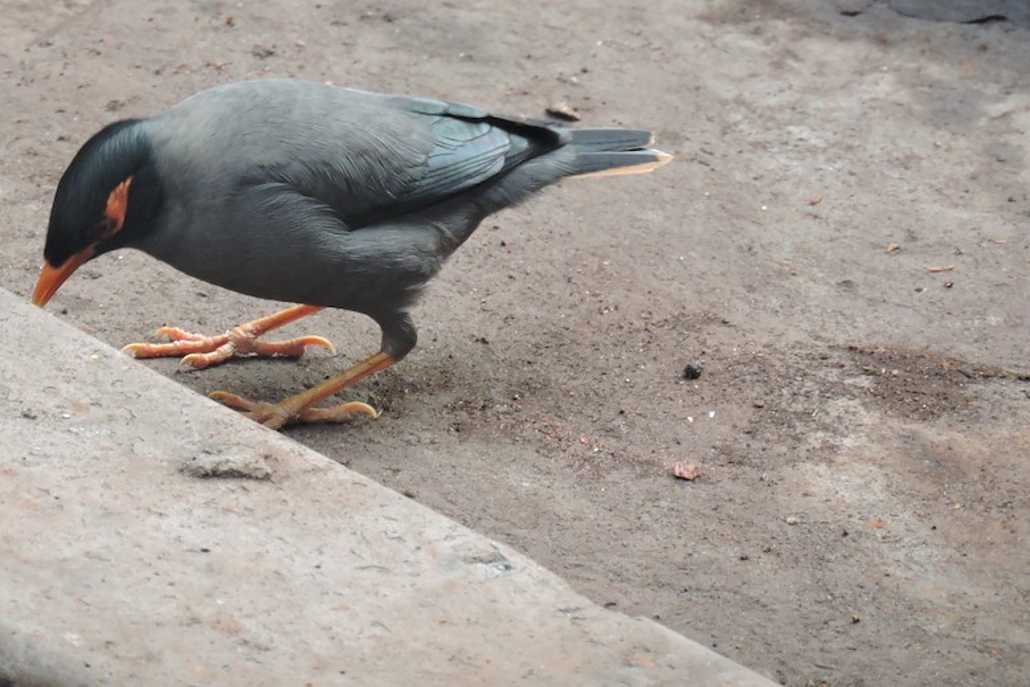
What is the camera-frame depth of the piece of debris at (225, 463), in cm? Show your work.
Edges: (179, 465), (270, 467)
Physical size parallel to the image plane ≈ 15.0 cm
Apparent size = √((270 − 179)² + (467 − 465)²) = 91 px
Focal length ≈ 3360 px
Depth = focal length × physical size ÷ apparent size = 3360 × 15.0 ÷ 91 = 553.8 cm
